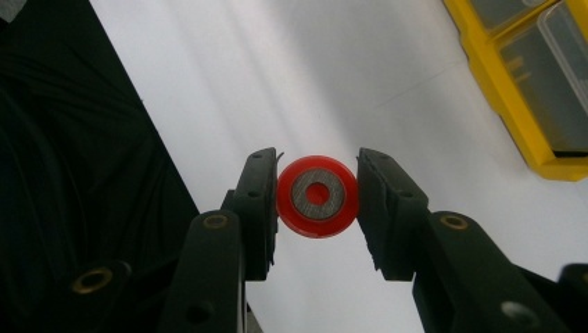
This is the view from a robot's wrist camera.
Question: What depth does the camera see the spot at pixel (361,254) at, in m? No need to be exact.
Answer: Approx. 0.31 m.

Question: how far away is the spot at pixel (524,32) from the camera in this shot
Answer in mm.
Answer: Approx. 231 mm.

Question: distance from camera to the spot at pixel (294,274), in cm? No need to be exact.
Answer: Approx. 32 cm.

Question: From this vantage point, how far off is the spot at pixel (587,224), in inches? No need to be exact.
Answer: Approx. 12 in.

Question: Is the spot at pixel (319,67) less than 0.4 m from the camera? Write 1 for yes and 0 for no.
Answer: 1

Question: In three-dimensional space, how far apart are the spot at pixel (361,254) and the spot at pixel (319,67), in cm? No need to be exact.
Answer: Approx. 20 cm.

